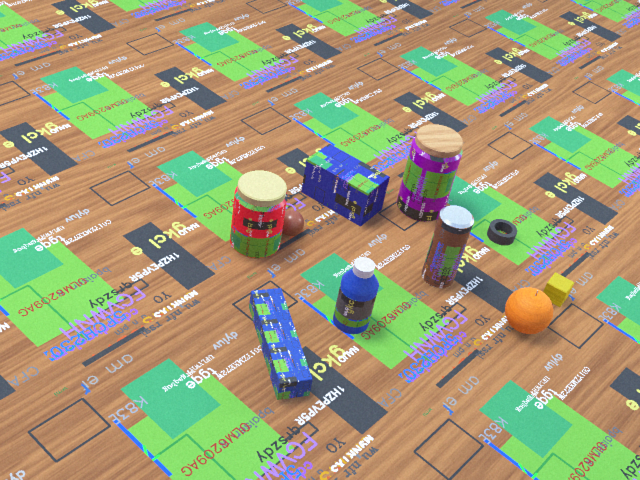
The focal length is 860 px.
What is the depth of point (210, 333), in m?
1.23
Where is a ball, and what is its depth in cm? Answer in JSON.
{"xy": [292, 223], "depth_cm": 138.9}
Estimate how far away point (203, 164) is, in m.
1.53
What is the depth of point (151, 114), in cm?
162.0
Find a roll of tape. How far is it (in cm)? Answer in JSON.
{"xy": [504, 228], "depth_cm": 150.7}
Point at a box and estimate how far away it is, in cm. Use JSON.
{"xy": [280, 344], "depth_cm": 119.0}
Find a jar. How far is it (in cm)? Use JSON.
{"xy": [258, 214], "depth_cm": 129.9}
